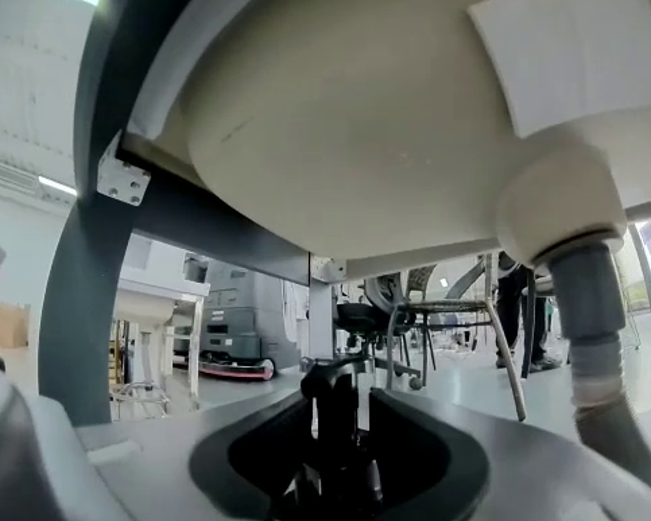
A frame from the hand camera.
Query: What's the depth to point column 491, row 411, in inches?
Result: 17.1 in.
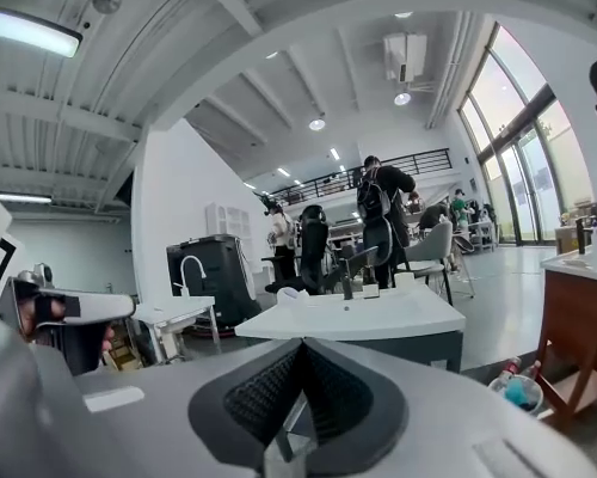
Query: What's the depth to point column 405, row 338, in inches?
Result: 14.8 in.
